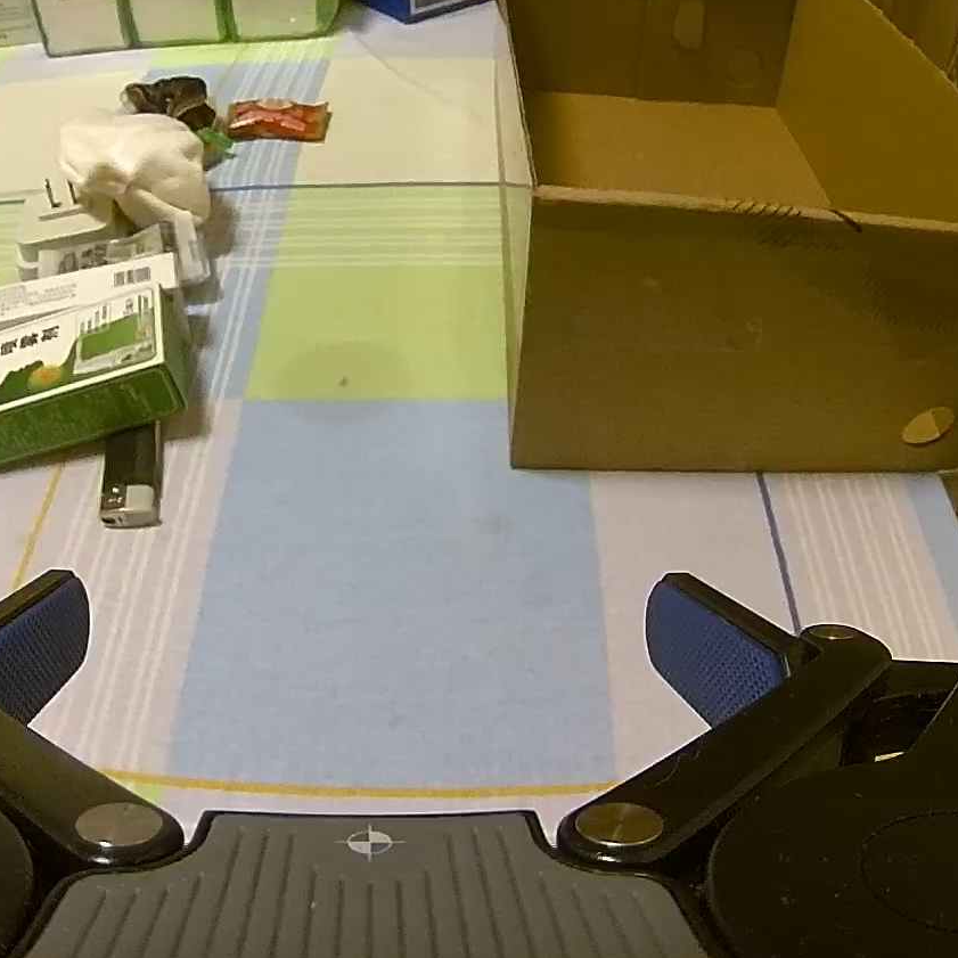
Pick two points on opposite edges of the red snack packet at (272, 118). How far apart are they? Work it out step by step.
Real span ≈ 6.7 cm
Edge pixels: (227, 117), (328, 121)
Span in the image = sqrt((328 - 227)^2 + (121 - 117)^2) = 101 px
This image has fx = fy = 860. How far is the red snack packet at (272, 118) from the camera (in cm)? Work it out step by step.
Distance = focal length * real span / span in the image = 860 * 6.7 / 101 = 57.0 cm
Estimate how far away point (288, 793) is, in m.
0.25
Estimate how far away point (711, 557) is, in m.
0.31
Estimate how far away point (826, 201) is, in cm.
47.2
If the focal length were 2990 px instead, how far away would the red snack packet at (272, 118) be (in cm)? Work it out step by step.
Distance = focal length * real span / span in the image = 2990 * 6.7 / 101 = 198.3 cm
